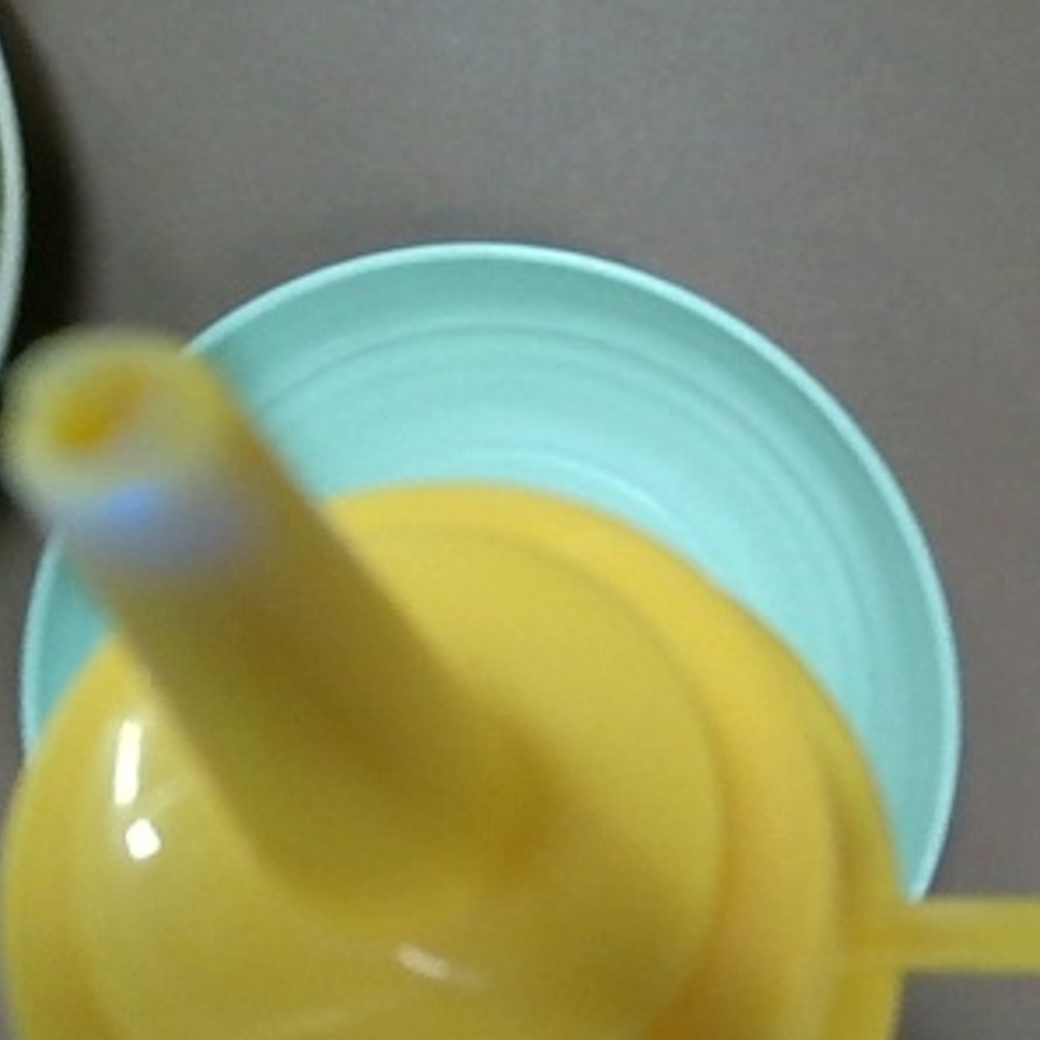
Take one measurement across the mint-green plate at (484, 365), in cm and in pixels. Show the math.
True span ≈ 15.5 cm
Edges: (321, 269), (958, 696)
Span in pixels = √((958 − 321)² + (696 − 269)²) = 767 px
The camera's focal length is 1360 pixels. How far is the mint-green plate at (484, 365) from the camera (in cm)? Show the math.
Distance = focal length × true span ÷ span in pixels = 1360 × 15.5 ÷ 767 = 27.5 cm
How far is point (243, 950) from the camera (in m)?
0.07
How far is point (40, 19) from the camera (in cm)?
29.2
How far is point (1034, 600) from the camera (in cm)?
30.7
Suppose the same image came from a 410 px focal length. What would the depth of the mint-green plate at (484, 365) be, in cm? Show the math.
Distance = focal length × true span ÷ span in pixels = 410 × 15.5 ÷ 767 = 8.3 cm
